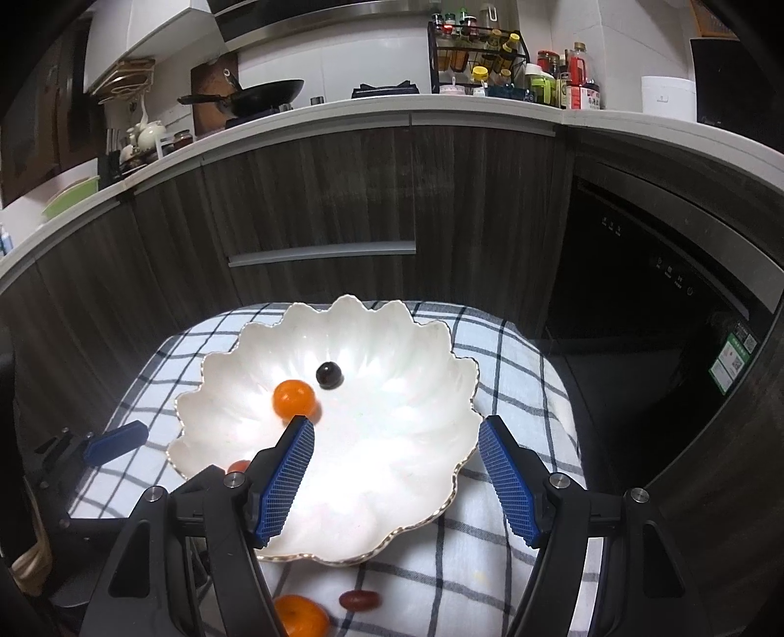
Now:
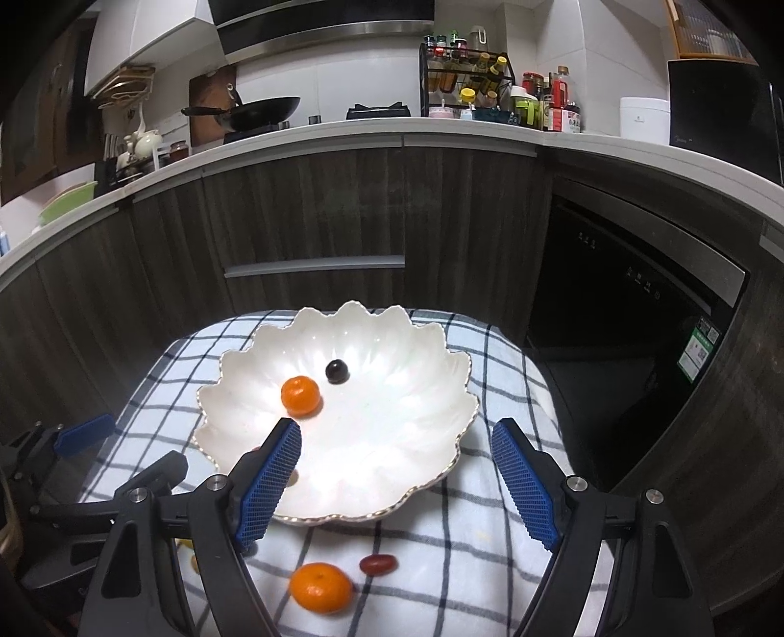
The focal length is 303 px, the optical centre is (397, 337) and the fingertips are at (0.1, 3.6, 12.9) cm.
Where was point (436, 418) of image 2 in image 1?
[436, 436]
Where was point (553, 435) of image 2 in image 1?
[571, 456]
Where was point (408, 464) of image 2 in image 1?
[401, 490]
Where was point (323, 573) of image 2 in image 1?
[296, 608]
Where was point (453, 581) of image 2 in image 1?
[442, 623]
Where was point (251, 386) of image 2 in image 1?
[235, 391]
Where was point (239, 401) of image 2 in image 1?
[222, 408]
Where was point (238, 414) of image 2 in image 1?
[220, 423]
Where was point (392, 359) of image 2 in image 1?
[390, 362]
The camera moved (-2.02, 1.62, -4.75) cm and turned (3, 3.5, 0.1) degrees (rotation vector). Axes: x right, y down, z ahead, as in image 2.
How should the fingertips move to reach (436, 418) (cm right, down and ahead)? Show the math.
Same point in image 1: (436, 436)
Lens distortion: small
With the camera's turn undone = (436, 436) rotated by (-3, -3.5, -0.1) degrees = (418, 453)
Parallax in y = 453 − 418 = 35 px
Pixels from centre = 453 − 337 = 116 px
Depth = (focal length × move down − pixels from centre × move ahead) / parallax = (303 × 1.62 − 116 × (-4.75)) / 35 = (490.86 − (-551)) / 35 = 1041.86 / 35 = 29.8 cm
Right of the camera ≈ 4.0 cm
Down from the camera ≈ 8.2 cm
From the fingertips = (right, down, depth) − fingertips = (4.0, 8.2, 29.8) − (0.1, 3.6, 12.9) = (3.9, 4.6, 16.9) cm
Between the fingers? no
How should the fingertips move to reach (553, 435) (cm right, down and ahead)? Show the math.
Same point in image 1: (571, 456)
Lens distortion: too large to triangulate
Depth ≈ 27.9 cm
Right of the camera ≈ 16.6 cm
Down from the camera ≈ 10.5 cm
From the fingertips = (right, down, depth) − fingertips = (16.6, 10.5, 27.9) − (0.1, 3.6, 12.9) = (16.5, 6.9, 15.0) cm
Between the fingers? no
